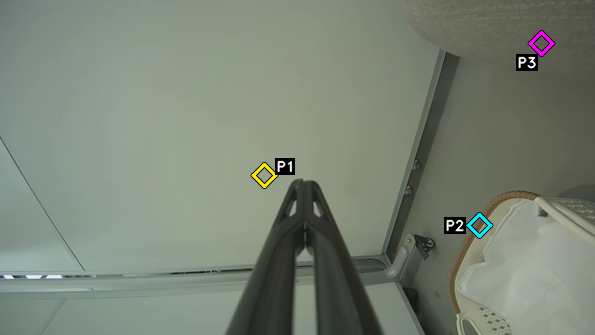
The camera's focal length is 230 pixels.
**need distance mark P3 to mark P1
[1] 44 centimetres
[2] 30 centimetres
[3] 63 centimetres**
3

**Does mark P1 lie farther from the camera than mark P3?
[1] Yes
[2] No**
1

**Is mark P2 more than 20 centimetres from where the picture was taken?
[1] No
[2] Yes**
2

